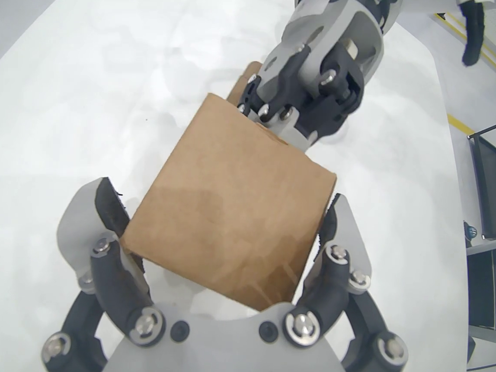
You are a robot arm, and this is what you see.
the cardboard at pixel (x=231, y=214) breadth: 8.3 cm
